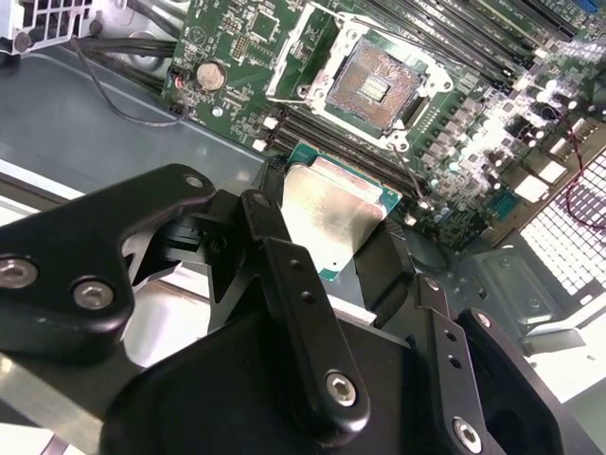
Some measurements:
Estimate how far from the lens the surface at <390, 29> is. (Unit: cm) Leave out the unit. 26.2
